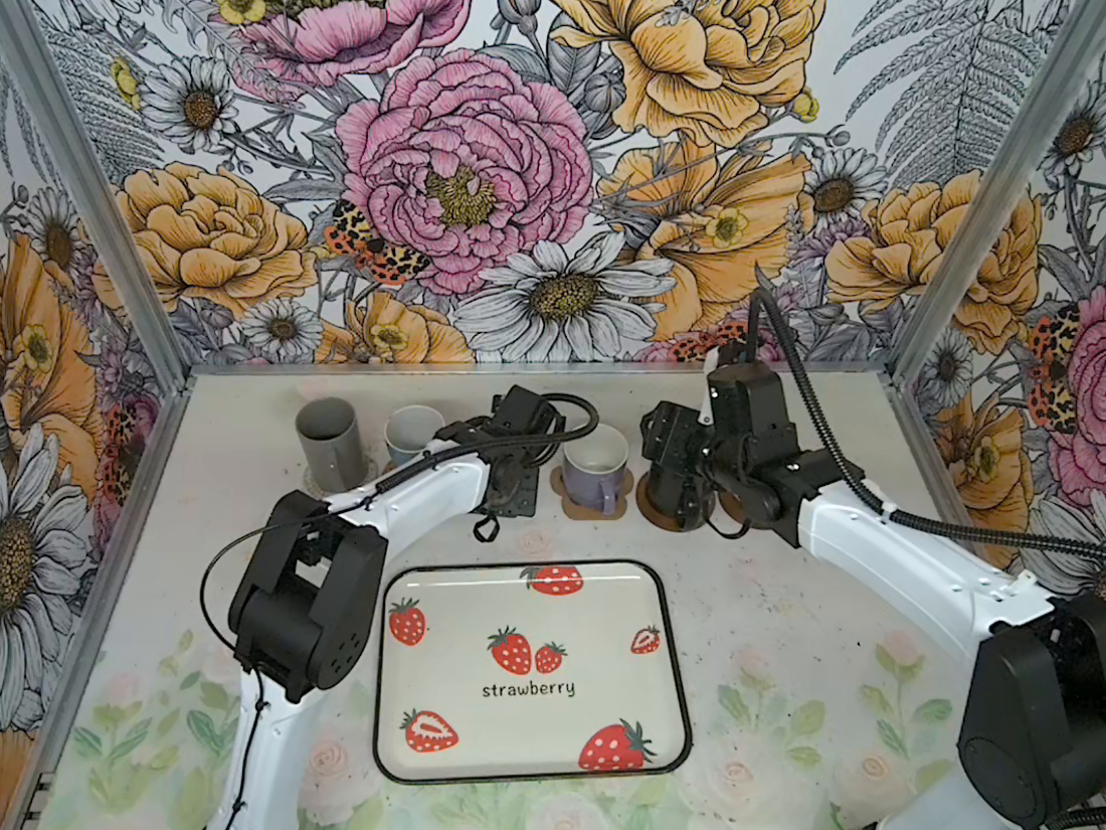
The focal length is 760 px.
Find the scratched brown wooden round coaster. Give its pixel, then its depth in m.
(643, 489), 1.075 m
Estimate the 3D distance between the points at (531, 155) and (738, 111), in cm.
26.8
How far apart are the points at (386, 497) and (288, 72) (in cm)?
60.4
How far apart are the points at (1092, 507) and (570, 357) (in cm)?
73.1
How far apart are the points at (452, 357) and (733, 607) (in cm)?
59.9
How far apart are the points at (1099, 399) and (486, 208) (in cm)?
78.7
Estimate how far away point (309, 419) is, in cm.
102.1
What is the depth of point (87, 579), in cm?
103.1
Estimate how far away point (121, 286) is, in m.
1.112
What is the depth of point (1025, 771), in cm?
46.1
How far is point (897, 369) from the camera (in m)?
1.276
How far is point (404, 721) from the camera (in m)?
0.873
